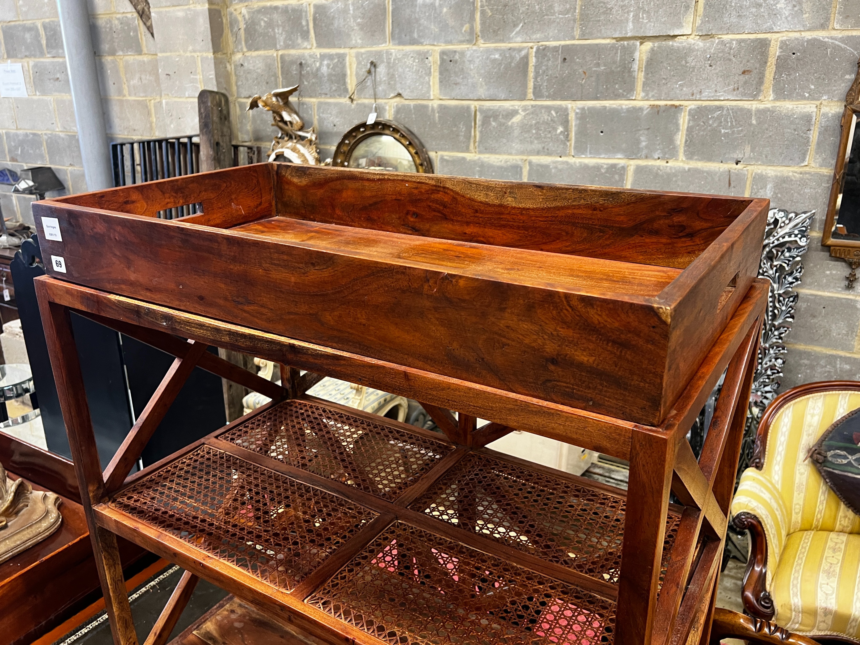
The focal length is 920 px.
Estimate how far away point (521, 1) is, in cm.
254.2
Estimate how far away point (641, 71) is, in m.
2.430
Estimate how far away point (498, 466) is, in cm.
176.1
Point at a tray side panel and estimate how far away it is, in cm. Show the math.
Position in the image: (380, 310)
Edge pixels: (45, 242), (664, 371)
Size in the image = √((664 − 45)² + (371 − 242)²) = 632 px
Actual size ≈ 82.6 cm
Distance = focal length × actual size ÷ size in the image = 920 × 82.6 ÷ 632 = 120.2 cm
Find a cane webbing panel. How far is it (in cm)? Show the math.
Position in the image: (535, 514)
Edge pixels: (432, 486), (666, 553)
Size in the image = √((666 − 432)² + (553 − 486)²) = 243 px
Actual size ≈ 42.9 cm
Distance = focal length × actual size ÷ size in the image = 920 × 42.9 ÷ 243 = 162.4 cm
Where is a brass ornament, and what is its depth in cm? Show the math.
Position in the image: (288, 128)
Edge pixels: (268, 93), (313, 165)
Size in the image = √((313 − 268)² + (165 − 93)²) = 85 px
Actual size ≈ 27.9 cm
Distance = focal length × actual size ÷ size in the image = 920 × 27.9 ÷ 85 = 302.0 cm
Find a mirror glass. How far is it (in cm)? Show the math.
Position in the image: (382, 155)
Edge pixels: (353, 151), (414, 163)
Size in the image = √((414 − 353)² + (163 − 151)²) = 62 px
Actual size ≈ 20.2 cm
Distance = focal length × actual size ÷ size in the image = 920 × 20.2 ÷ 62 = 299.7 cm
